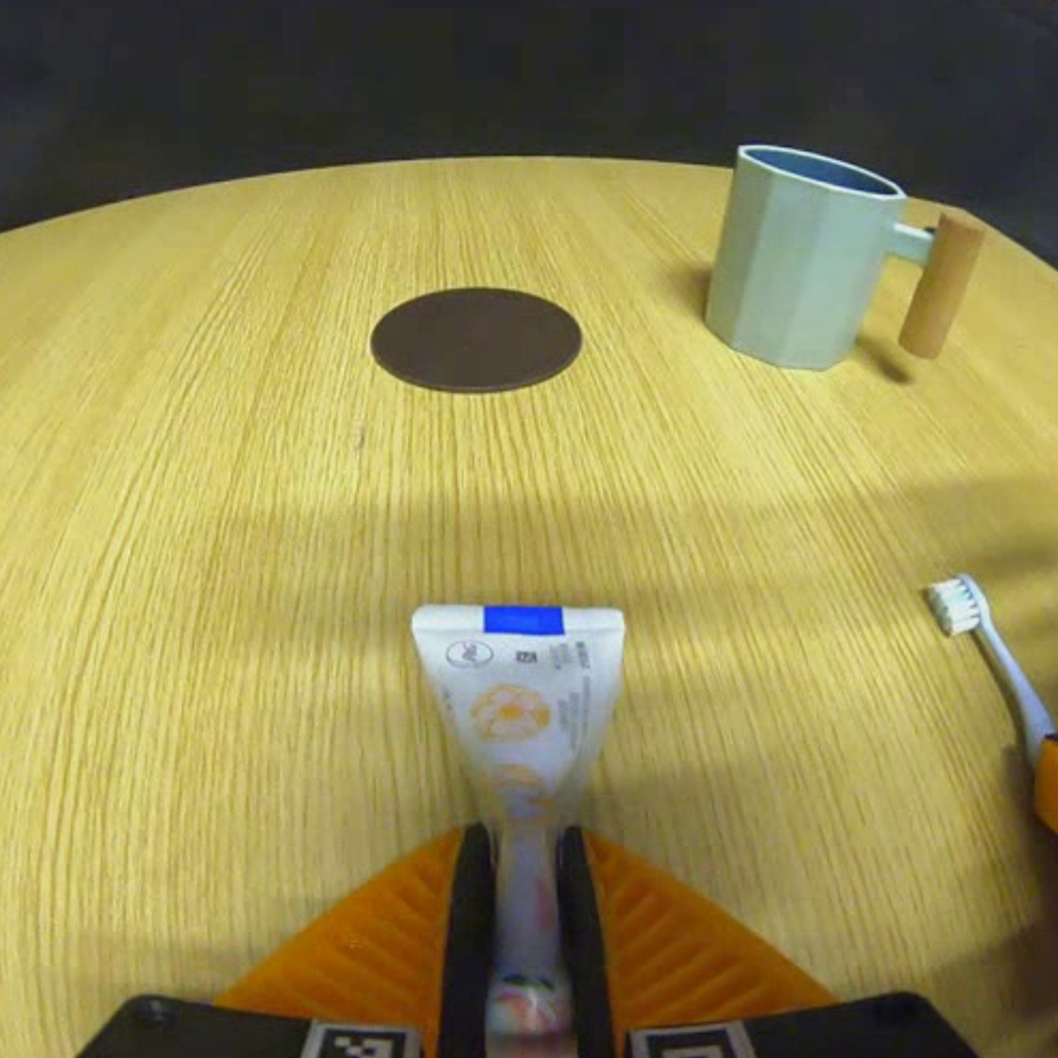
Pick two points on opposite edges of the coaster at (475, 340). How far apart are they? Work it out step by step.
Real size ≈ 9.0 cm
Opposite edges: (370, 341), (582, 341)
Size in pixels = 582 − 370 = 212 px
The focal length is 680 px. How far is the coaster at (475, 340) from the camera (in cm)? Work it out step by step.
Depth = focal length × real size ÷ size in pixels = 680 × 9.0 ÷ 212 = 28.9 cm
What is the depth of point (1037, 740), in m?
0.148
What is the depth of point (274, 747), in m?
0.155
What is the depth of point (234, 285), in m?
0.329
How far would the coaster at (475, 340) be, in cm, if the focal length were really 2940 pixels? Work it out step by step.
Depth = focal length × real size ÷ size in pixels = 2940 × 9.0 ÷ 212 = 124.8 cm
